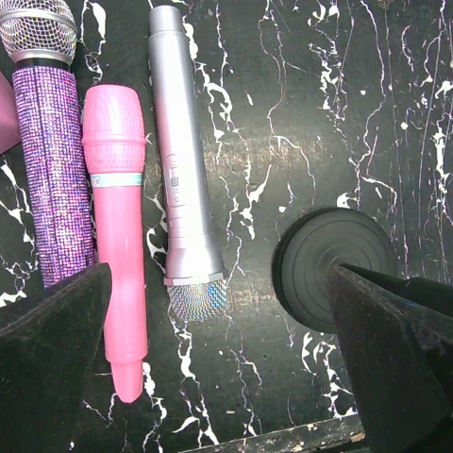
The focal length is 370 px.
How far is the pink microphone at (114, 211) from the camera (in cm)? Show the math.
Actual span: about 22.6 cm
Endpoints: (113, 85), (116, 391)
Span in pixels = sqrt((116 - 113)^2 + (391 - 85)^2) = 306 px
Distance = focal length * actual span / span in pixels = 370 * 22.6 / 306 = 27.3 cm
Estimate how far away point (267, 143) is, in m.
0.312
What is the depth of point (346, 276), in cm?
13.1
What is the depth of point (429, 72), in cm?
33.2
